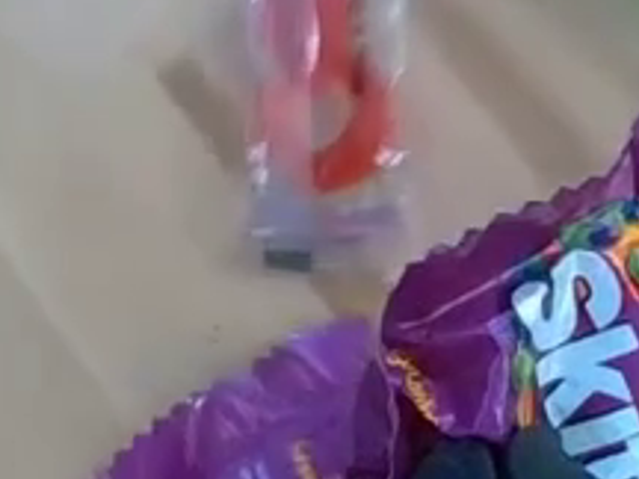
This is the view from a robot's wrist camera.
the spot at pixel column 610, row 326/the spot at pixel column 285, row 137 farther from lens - The spot at pixel column 285, row 137
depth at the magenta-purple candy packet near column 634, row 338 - 109 mm
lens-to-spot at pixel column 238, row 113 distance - 184 mm
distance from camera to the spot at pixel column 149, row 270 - 186 mm
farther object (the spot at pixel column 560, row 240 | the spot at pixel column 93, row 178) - The spot at pixel column 93, row 178
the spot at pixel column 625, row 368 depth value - 109 mm
